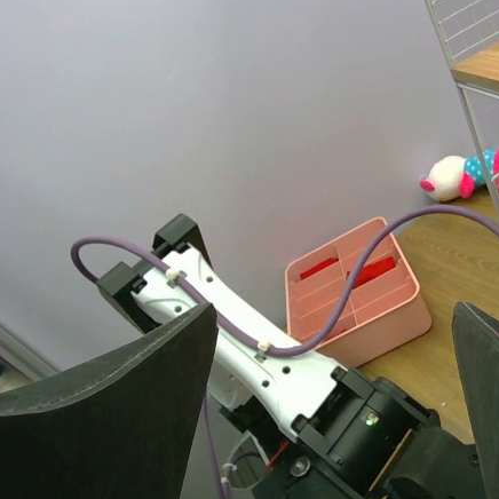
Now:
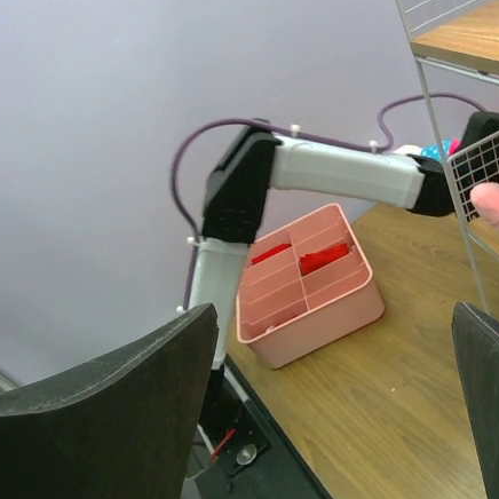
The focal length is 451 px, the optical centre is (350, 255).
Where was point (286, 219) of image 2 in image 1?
[333, 233]
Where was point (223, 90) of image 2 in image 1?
[270, 113]
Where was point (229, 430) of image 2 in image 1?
[283, 443]
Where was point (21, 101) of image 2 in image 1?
[89, 135]
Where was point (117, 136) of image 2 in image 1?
[173, 162]
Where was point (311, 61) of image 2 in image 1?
[353, 79]
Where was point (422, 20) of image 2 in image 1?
[463, 47]
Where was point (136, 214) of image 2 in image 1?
hidden
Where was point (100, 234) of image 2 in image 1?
hidden
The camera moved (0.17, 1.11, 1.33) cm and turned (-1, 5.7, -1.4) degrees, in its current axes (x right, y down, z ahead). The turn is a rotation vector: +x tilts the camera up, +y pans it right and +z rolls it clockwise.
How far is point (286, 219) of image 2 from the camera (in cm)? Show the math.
In image 1: (333, 233)
Lens distortion: small
Without the rotation = (333, 233) rotated by (1, -5.7, 1.4) degrees = (288, 224)
Disparity in y = 224 - 219 = 5 px, too small to triangulate
Estimated depth ≈ 96.7 cm
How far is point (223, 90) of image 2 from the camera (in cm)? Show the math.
In image 1: (270, 113)
Lens distortion: small
Without the rotation = (270, 113) rotated by (1, -5.7, 1.4) degrees = (226, 98)
Disparity in y = 98 - 90 = 8 px, too small to triangulate
Estimated depth ≈ 82.2 cm
